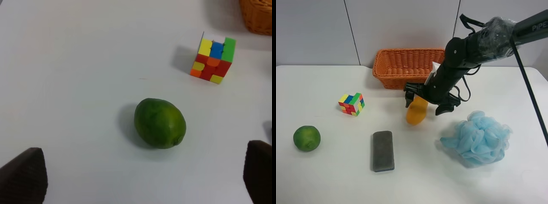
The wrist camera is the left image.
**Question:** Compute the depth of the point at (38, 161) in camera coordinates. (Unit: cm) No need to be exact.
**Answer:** 11cm.

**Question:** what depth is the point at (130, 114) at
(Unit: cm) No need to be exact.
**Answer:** 28cm.

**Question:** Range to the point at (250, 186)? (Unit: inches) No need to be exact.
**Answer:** 4in.

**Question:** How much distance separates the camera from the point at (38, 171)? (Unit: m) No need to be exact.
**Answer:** 0.11m.

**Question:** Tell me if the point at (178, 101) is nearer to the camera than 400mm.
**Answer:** Yes.

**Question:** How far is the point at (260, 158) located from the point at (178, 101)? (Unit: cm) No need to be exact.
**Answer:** 19cm.

